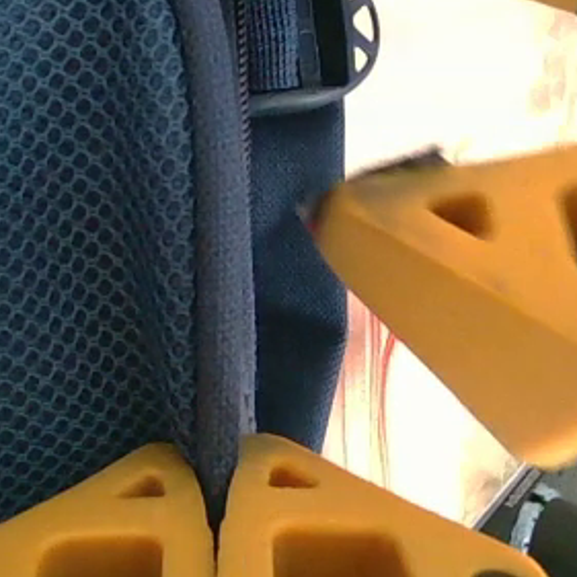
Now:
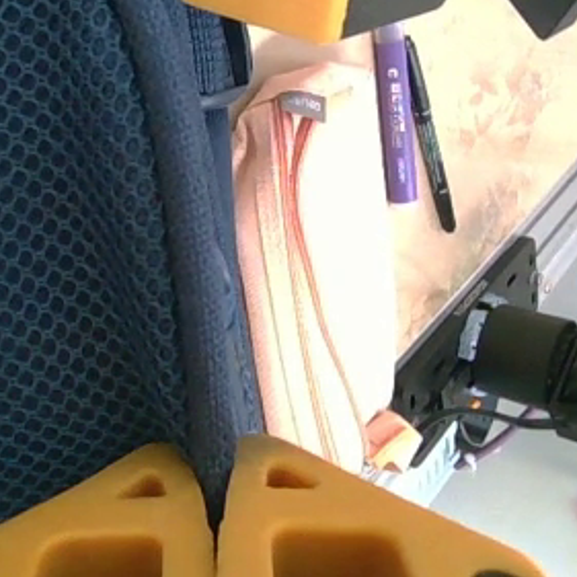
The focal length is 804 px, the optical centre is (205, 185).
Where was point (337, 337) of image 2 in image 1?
hidden
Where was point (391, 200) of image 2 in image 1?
hidden
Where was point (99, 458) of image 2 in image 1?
on the gripper
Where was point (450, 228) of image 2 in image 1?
hidden
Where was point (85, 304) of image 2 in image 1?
moved
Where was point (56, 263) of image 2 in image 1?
moved
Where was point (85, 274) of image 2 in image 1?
moved
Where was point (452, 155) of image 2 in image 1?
hidden
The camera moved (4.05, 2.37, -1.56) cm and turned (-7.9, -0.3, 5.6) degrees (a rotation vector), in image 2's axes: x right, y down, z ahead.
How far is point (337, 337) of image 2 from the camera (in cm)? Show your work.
In image 1: hidden, so can't triangulate
Estimated depth ≈ 39.9 cm
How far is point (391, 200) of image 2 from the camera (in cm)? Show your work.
In image 1: hidden, so can't triangulate
Estimated depth ≈ 45.3 cm
